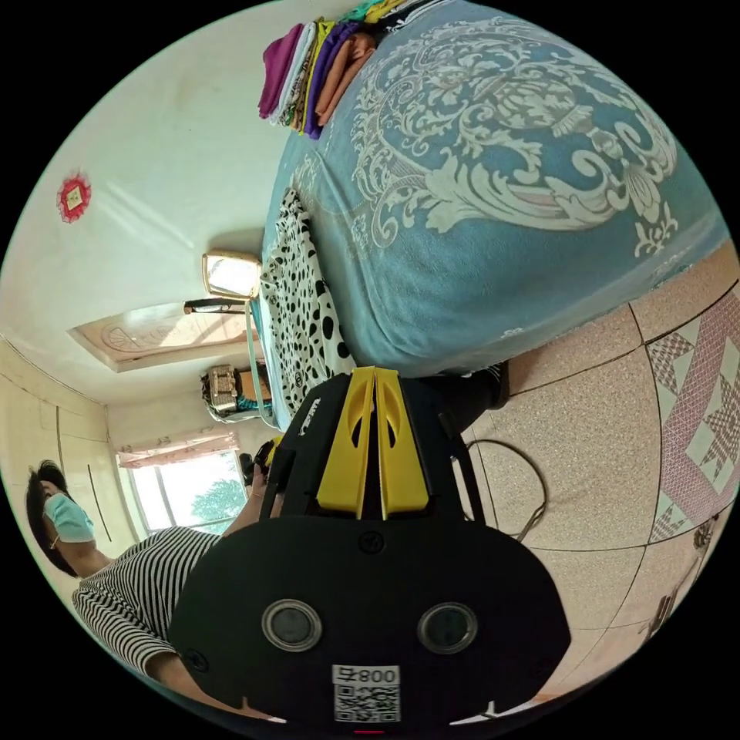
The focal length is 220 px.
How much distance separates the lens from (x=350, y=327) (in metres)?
0.252

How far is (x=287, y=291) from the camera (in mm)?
534

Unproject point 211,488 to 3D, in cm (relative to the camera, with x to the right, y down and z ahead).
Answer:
(-224.4, 159.4, 233.7)

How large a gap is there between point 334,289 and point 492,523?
904mm

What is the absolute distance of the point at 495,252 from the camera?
0.102m

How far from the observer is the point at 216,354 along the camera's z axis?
1.819m

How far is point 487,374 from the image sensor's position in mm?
509

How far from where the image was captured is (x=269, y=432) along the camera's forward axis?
274.0 cm

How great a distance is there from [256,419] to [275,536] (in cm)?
308.3

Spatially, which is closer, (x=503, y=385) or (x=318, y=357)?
(x=318, y=357)

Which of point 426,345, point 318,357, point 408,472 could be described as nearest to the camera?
point 408,472

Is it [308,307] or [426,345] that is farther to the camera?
[308,307]

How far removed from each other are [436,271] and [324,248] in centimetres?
23.9

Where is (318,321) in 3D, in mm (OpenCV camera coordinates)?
(-77, -84, 320)

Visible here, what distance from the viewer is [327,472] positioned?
0.219ft

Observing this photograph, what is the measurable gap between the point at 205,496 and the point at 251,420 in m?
1.403

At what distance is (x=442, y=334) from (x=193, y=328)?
1976 mm

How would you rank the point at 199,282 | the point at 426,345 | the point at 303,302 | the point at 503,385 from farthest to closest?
the point at 199,282, the point at 503,385, the point at 303,302, the point at 426,345

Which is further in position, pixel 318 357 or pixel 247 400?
pixel 247 400

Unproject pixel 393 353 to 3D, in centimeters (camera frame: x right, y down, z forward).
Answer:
(2.4, -2.2, 20.8)

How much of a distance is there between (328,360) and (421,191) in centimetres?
22.0

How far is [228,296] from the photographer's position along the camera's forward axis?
1065 millimetres

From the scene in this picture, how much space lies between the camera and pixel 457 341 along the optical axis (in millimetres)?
169
